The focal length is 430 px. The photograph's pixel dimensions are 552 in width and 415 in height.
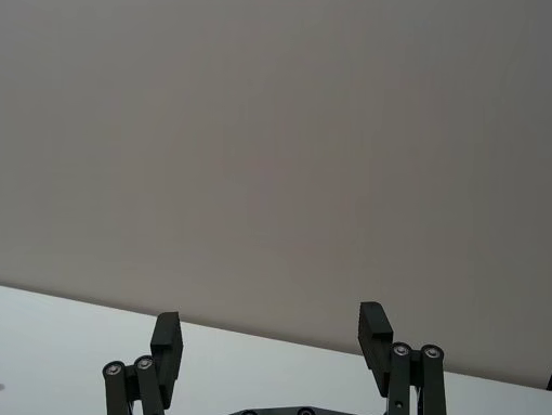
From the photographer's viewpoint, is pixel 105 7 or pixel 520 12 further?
pixel 105 7

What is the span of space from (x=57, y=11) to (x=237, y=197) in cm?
25.7

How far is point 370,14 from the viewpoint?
0.36 metres

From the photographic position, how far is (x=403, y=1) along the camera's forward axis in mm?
346

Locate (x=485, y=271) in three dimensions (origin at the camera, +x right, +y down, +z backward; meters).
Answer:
(0.199, 0.061, -0.409)

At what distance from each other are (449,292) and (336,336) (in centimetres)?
12.7

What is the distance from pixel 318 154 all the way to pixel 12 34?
34.1 centimetres

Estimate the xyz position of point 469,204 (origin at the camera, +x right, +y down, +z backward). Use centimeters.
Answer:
(17.6, -0.3, -39.2)

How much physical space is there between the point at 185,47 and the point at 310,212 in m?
0.20

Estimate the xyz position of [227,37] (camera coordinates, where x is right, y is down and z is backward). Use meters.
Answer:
(-0.044, -0.155, -0.386)

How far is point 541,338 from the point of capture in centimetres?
41.9

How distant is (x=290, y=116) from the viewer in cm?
39.8

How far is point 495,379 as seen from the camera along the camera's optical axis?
44.4 centimetres

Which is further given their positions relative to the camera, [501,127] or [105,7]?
[105,7]

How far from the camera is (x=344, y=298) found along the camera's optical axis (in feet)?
1.47

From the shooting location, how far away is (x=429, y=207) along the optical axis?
400mm

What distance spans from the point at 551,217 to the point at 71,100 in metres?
0.48

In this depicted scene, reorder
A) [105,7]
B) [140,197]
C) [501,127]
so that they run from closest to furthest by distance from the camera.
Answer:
[501,127], [105,7], [140,197]

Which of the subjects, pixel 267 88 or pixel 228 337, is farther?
pixel 228 337

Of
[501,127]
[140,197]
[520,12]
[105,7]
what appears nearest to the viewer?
[520,12]

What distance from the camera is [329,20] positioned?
0.36 metres

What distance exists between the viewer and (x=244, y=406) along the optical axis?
1.257 ft

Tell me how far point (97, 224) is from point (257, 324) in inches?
8.52
